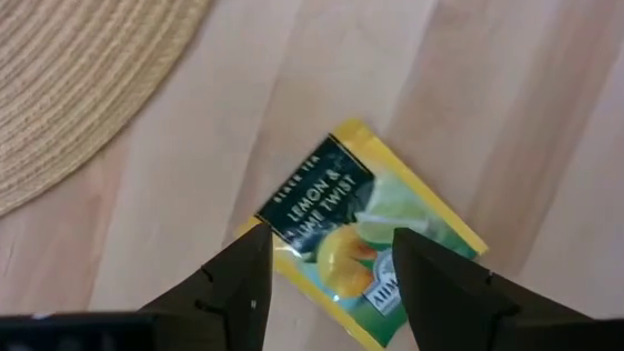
What distance separates the yellow-green lemon tea sachet at (374, 226) from the camera, in millimeters? No need to be exact. Say it as you would aloud.
One hundred forty-four millimetres

What distance separates the spot at (617, 84) from the camera, in millimeters? No need to be exact. Say it as you would aloud.
One hundred forty-four millimetres

What distance separates the spot at (175, 18) from the camera, in millimeters? No need to be exact. Say it as you would aloud.
One hundred twenty-five millimetres

What distance separates the spot at (107, 182) from the camera, in millimeters? No need to be exact. Say it as you would aloud.
One hundred thirty-four millimetres

What distance separates the spot at (399, 241) from the camera, in millimeters? No need to be exact. Say it as you would aloud.
One hundred one millimetres

What distance separates the spot at (293, 166) from the camera, in millimeters? No need to be exact. Say it as you would aloud.
One hundred thirty-nine millimetres

Tell me the distance between the camera and the spot at (92, 239). Give it in millimeters. No need to be exact. Say it as you would aloud.
One hundred thirty-eight millimetres

What's the distance between the yellow-green lemon tea sachet at (374, 226) and the spot at (399, 241), in millimeters? No need to be exact. Say it as you would aloud.
Forty-three millimetres

